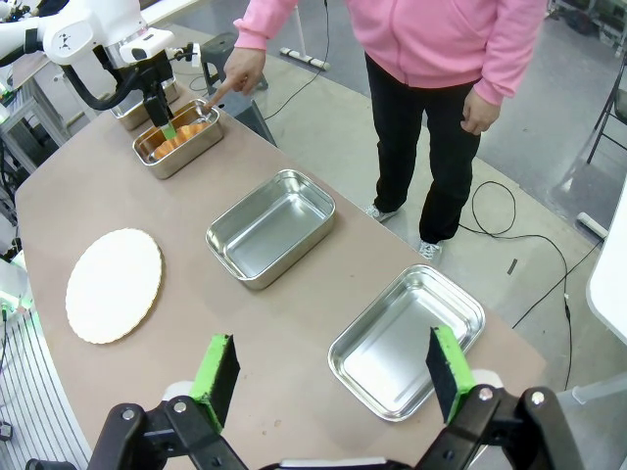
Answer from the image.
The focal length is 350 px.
Need depth of the point at x=616, y=232 from the camera. In cm, please. Reply in plain English.
Answer:
The range from the camera to the point at x=616, y=232 is 47.7cm.
Which lies at the greater depth: the point at x=599, y=247 or the point at x=457, y=168? Reply in plain English.
Answer:
Of the point at x=599, y=247 and the point at x=457, y=168, the more remote from the camera is the point at x=599, y=247.
How far is the point at x=457, y=168 from the point at x=599, y=247 (cm)? Reply in plain English.
Answer:
A straight line from the point at x=457, y=168 to the point at x=599, y=247 would be 105.2cm long.
Is the point at x=344, y=34 more remote from the camera than the point at x=205, y=226?
Answer:
Yep.
distance camera the point at x=295, y=360
In cm, please. Reply in plain English.
Answer:
The range from the camera to the point at x=295, y=360 is 46.2cm.
How far is the point at x=108, y=200 from where the picture was taken (cm)? Reply in plain English.
Answer:
The z-distance from the camera to the point at x=108, y=200 is 68.2cm.
